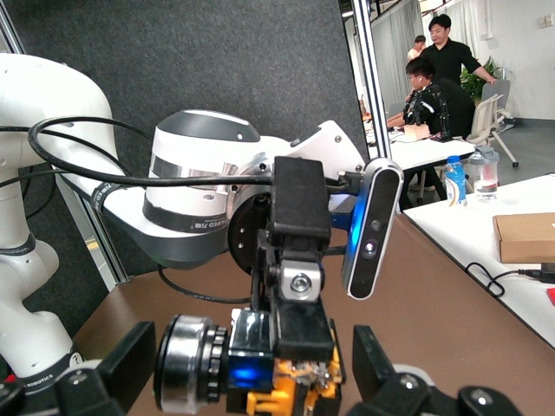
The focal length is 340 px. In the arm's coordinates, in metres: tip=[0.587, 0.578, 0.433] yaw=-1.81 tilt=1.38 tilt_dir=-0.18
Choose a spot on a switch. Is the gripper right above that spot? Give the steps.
Switch: at (260, 368)
Spot straight below the gripper: (261, 343)
Error right in the picture ≈ -0.003 m
Error up in the picture ≈ -0.008 m
Picture right, in the arm's axes = (cos(yaw), sin(yaw)) = (cos(-1.81), sin(-1.81)) = (-0.237, -0.972)
Picture up, in the arm's axes = (-sin(yaw), cos(yaw)) = (0.972, -0.237)
Move = error right · picture right + error up · picture up = -0.003 · (-0.237, -0.972) + (-0.008) · (0.972, -0.237) = (-0.007, 0.005) m
Target = tip + move = (0.587, 0.578) + (-0.007, 0.005) = (0.580, 0.583) m
Length of the move = √((-0.007)² + 0.005²) = 0.009 m
Lined up (within 0.02 m)? 0.009 < 0.02, so yes
